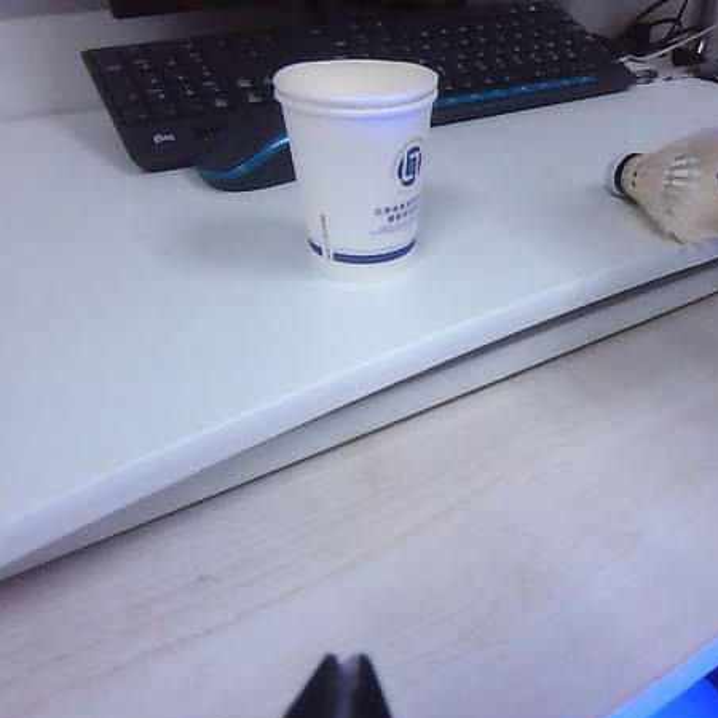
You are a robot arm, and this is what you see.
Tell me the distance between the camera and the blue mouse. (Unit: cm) 43.7 cm
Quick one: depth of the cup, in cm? 31.6 cm
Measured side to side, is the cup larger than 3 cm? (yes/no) yes
